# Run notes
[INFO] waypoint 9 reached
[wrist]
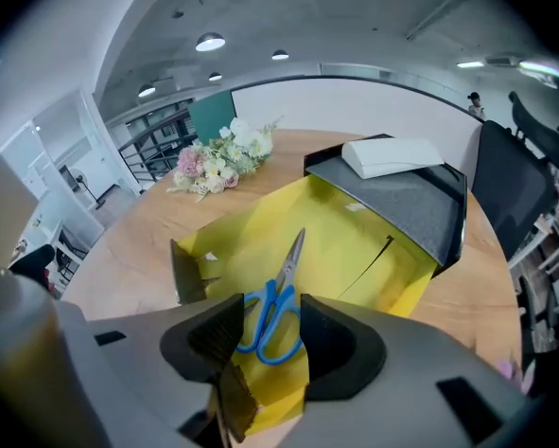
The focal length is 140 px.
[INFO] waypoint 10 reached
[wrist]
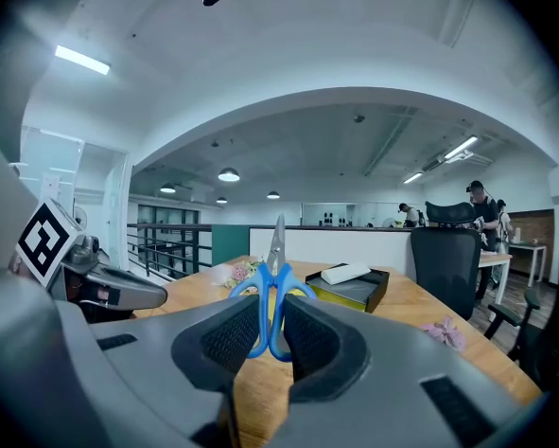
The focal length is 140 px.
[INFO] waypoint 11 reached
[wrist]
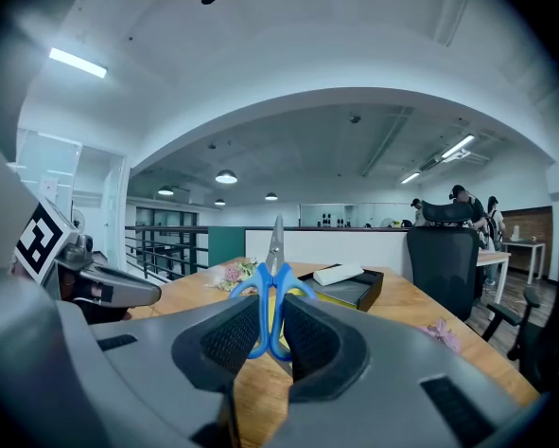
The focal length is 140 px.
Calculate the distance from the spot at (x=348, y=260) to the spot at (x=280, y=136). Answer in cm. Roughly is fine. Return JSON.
{"answer_cm": 335}
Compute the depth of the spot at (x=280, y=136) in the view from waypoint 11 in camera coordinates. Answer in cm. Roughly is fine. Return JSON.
{"answer_cm": 318}
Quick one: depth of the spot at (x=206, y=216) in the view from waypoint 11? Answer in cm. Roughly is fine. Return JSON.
{"answer_cm": 541}
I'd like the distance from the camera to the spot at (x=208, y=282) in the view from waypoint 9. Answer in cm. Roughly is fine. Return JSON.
{"answer_cm": 16}
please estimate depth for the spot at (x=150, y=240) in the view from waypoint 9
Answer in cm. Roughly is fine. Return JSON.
{"answer_cm": 21}
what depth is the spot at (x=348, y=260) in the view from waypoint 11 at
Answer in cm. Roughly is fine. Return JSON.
{"answer_cm": 82}
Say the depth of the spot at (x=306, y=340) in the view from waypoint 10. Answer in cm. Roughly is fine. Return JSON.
{"answer_cm": 7}
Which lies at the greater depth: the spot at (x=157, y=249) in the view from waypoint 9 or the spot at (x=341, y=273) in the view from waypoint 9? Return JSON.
{"answer": "spot at (x=157, y=249) in the view from waypoint 9"}
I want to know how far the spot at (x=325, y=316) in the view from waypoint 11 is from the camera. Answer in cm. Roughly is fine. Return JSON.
{"answer_cm": 7}
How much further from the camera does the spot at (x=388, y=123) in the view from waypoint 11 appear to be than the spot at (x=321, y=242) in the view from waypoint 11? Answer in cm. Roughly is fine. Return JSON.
{"answer_cm": 154}
